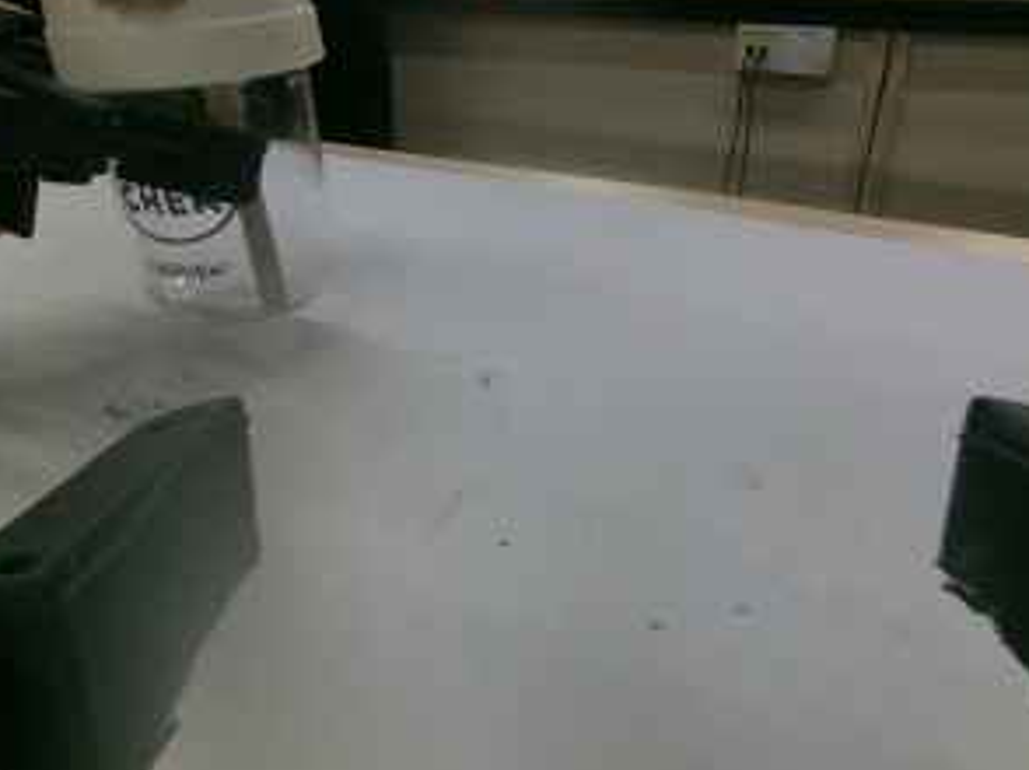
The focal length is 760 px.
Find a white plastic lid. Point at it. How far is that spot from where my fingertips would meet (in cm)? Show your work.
Where the fingertips would meet: at (591, 421), depth ≈ 11.2 cm
White plastic lid: at (173, 22), depth ≈ 21.4 cm
Forward = object depth - fingertip depth = 21.4 - 11.2 = 10.2 cm
Right of the fingertips ≈ -11.0 cm
Down from the fingertips ≈ -10.7 cm
Distance = √(forward² + right² + down²) = √(10.2² + (-11.0)² + (-10.7)²) = 18.4 cm
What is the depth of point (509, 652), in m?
0.179
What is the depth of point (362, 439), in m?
0.253
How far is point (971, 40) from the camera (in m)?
1.262
